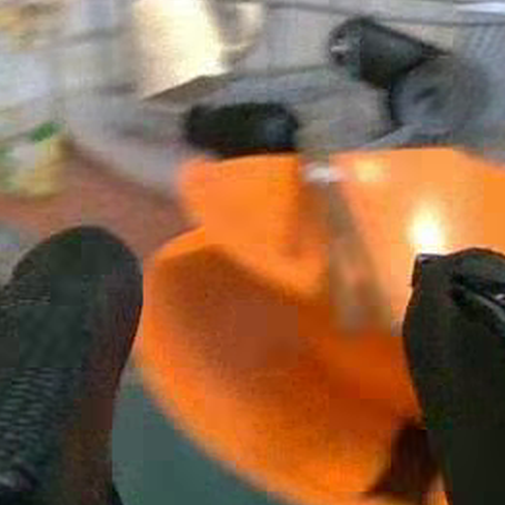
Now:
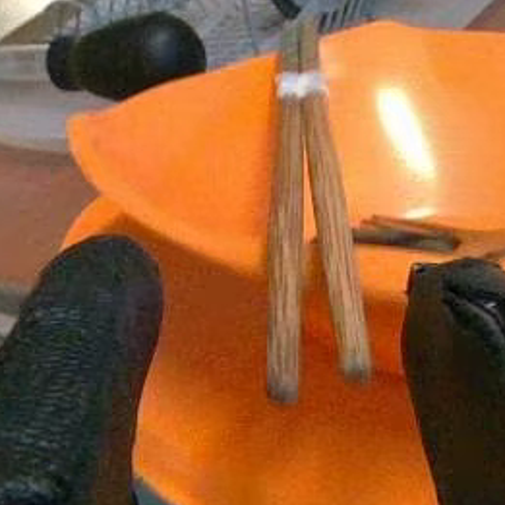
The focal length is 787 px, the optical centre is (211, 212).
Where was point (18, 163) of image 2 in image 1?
[138, 196]
